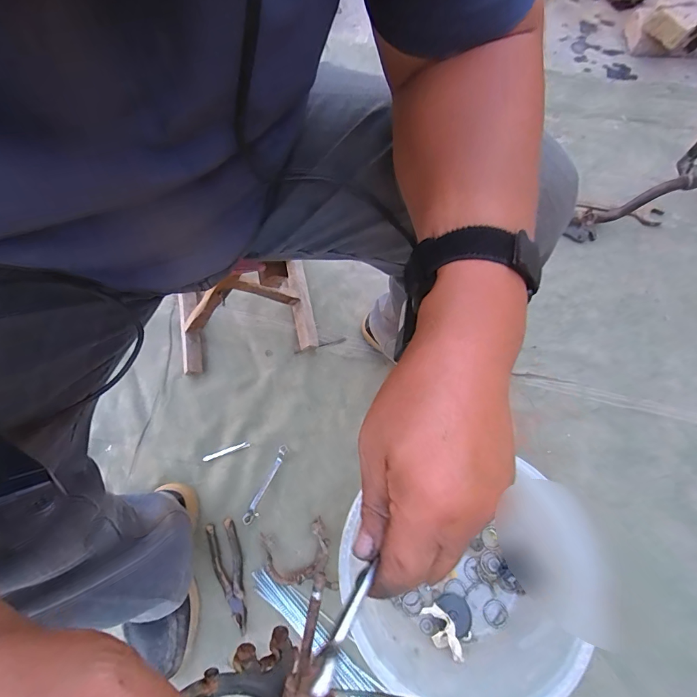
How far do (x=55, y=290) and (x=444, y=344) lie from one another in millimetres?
320

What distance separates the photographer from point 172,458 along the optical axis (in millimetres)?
691

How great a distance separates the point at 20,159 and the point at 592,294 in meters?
0.916

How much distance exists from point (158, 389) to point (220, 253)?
46.9 cm

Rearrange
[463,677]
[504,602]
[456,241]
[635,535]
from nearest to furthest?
1. [456,241]
2. [463,677]
3. [504,602]
4. [635,535]

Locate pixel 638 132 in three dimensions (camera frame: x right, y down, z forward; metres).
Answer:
(0.762, -0.566, 1.009)

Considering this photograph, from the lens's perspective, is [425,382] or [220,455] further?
[220,455]

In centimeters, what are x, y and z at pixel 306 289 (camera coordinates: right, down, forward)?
(-8.7, -12.3, 79.8)

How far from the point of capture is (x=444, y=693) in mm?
484

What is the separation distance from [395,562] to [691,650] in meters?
0.720

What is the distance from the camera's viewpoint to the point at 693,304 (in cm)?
75.5

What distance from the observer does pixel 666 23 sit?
3.380 feet

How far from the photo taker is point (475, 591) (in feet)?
1.954

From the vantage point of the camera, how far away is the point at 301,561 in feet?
2.034

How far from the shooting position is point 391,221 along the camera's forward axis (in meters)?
0.334

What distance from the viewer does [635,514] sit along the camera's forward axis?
66.1cm

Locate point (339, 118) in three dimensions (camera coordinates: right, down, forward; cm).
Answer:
(-0.8, -20.3, 33.8)

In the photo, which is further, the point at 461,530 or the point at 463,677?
the point at 463,677

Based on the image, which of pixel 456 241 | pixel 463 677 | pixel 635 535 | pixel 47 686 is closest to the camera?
pixel 47 686

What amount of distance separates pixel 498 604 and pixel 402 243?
0.573 metres

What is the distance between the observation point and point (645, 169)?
0.927 m

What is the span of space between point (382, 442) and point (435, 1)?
0.230 metres

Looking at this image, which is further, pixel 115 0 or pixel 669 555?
pixel 669 555
